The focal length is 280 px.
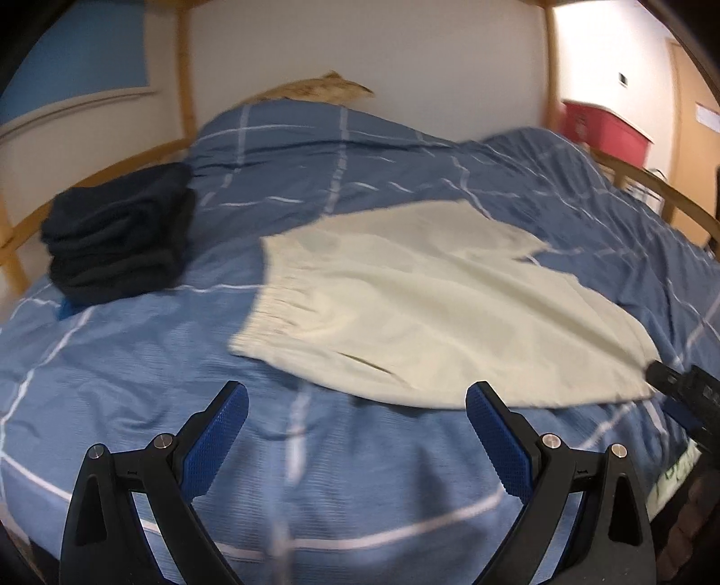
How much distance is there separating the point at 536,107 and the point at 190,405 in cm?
169.2

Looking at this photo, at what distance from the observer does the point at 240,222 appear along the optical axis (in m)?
0.446

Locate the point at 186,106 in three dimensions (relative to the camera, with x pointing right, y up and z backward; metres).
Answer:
(-0.872, 1.012, -0.928)

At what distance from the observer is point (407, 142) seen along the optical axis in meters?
0.894

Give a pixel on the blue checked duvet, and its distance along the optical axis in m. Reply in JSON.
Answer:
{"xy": [314, 472], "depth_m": 0.132}

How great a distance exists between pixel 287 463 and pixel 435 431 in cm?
9.2

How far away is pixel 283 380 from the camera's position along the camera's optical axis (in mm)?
200

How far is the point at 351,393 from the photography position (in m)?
0.177

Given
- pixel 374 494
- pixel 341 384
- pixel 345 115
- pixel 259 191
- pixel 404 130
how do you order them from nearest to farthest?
pixel 374 494, pixel 341 384, pixel 259 191, pixel 345 115, pixel 404 130

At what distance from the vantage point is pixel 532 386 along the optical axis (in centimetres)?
16.9

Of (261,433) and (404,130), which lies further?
(404,130)

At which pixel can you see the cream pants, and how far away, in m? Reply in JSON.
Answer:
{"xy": [428, 306], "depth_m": 0.240}

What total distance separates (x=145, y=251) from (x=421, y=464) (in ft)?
1.131

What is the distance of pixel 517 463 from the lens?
63 millimetres

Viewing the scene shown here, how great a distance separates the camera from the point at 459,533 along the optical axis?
100mm

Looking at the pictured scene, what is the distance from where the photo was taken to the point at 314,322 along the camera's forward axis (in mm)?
239

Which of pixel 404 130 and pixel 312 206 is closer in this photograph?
pixel 312 206

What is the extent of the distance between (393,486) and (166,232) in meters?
0.333

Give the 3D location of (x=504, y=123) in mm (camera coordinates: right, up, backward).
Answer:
(730, 899, -1006)
